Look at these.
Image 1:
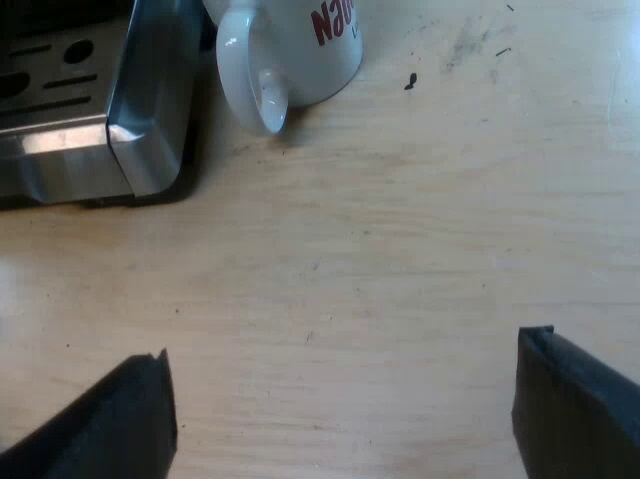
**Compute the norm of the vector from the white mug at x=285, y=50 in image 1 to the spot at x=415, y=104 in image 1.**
Around 8.1 cm

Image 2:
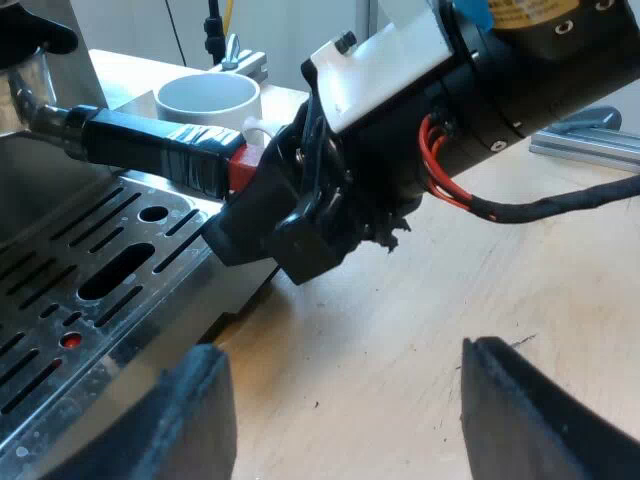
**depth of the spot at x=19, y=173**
Around 37.4 cm

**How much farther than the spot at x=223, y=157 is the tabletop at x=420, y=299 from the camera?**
Around 15.6 cm

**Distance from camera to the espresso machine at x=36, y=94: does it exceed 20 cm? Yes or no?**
Yes

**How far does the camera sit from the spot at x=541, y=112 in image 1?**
Around 33.4 cm

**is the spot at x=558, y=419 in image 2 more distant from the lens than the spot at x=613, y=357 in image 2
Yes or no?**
No

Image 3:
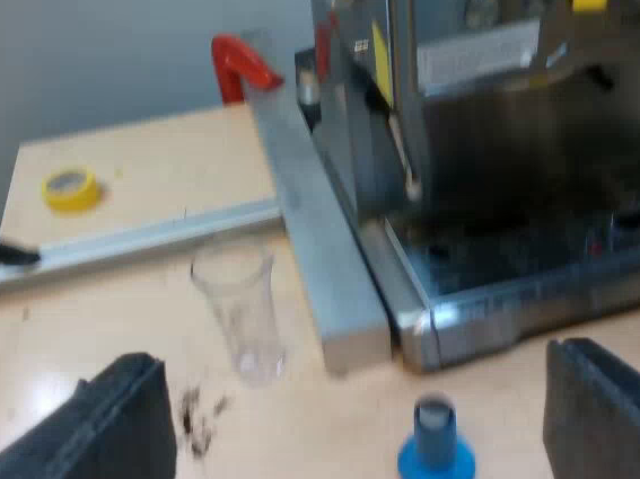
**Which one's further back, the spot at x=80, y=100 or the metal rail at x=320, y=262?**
The spot at x=80, y=100

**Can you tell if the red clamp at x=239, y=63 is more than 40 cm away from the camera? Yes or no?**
Yes

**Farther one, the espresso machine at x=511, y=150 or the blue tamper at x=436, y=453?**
The espresso machine

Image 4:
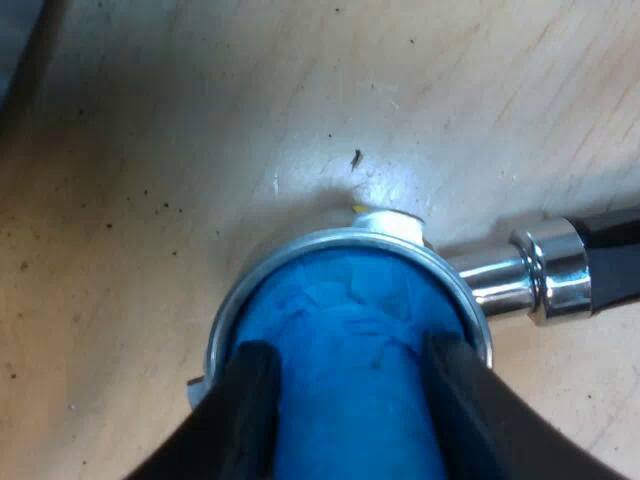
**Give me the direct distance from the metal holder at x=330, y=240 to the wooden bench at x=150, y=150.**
Around 5.1 cm

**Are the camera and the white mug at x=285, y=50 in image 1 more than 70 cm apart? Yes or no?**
No

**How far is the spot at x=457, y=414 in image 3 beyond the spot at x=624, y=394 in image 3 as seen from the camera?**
Around 39.2 cm

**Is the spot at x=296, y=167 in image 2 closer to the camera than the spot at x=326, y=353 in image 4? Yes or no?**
No

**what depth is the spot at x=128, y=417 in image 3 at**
Around 9.9 cm

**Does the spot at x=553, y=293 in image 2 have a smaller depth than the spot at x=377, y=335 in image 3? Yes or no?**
Yes

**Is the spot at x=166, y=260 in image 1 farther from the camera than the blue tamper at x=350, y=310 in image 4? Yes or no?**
Yes

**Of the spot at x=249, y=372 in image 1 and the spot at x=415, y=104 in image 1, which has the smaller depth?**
The spot at x=249, y=372 in image 1

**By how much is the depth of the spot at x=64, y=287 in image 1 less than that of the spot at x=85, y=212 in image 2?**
5.6 cm

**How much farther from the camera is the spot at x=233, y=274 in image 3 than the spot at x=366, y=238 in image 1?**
18.1 cm

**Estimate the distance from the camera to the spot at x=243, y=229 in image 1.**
Around 34.1 cm

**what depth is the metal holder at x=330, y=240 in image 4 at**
Around 10.9 cm

